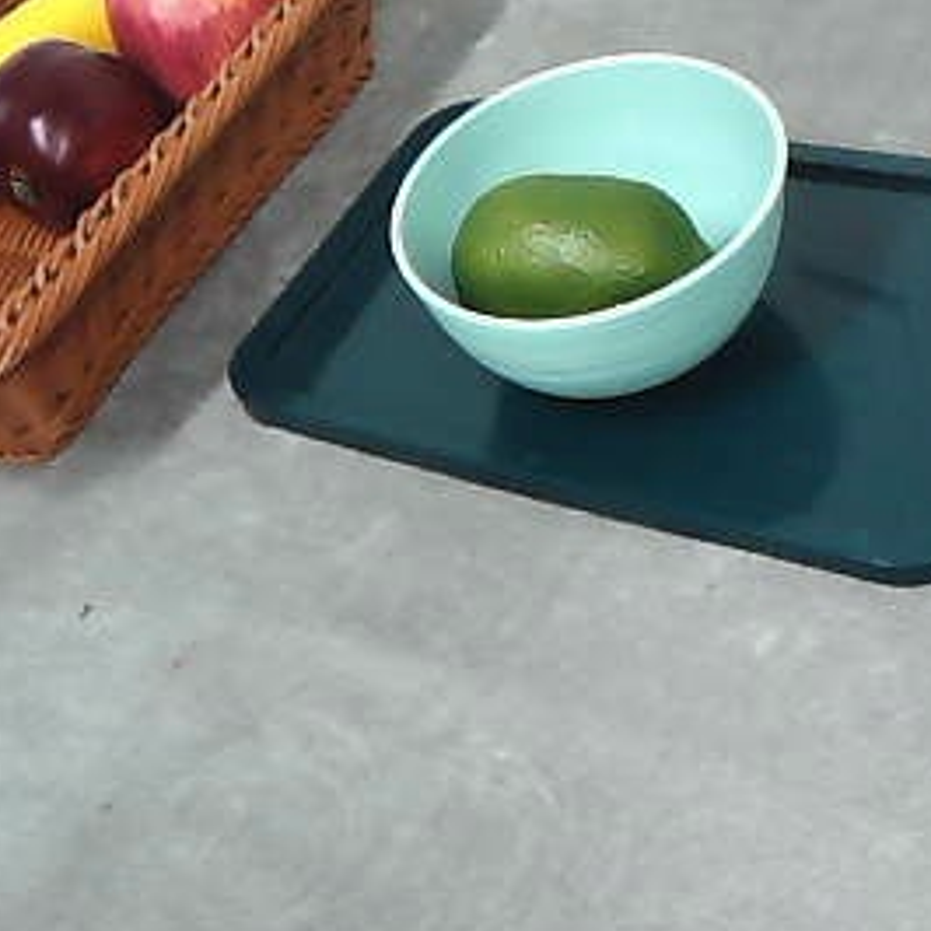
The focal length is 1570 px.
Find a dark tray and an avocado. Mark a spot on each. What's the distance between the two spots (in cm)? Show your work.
Dark tray: at (855, 439), depth ≈ 45.8 cm
Avocado: at (554, 246), depth ≈ 46.3 cm
Gap across the image ≈ 10.5 cm
Depth gap = 46.3 - 45.8 = 0.5 cm
Straight-line distance = √(gap across the image² + depth gap²) = √(10.5² + 0.5²) = 10.5 cm
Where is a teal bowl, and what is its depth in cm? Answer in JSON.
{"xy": [677, 124], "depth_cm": 49.9}
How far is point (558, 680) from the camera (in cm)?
43.5
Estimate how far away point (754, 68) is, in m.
0.579
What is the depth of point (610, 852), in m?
0.399
